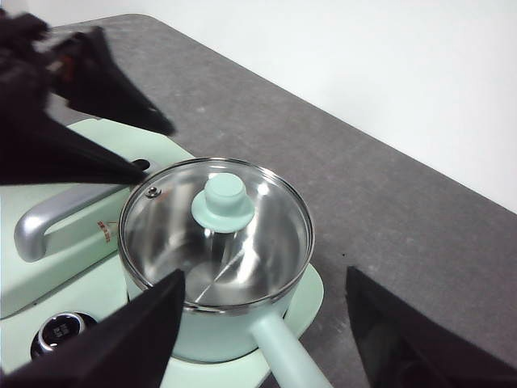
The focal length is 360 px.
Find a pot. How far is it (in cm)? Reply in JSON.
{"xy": [221, 220], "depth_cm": 27.7}
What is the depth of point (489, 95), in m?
0.557
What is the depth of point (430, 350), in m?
0.074
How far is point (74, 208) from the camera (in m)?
0.311
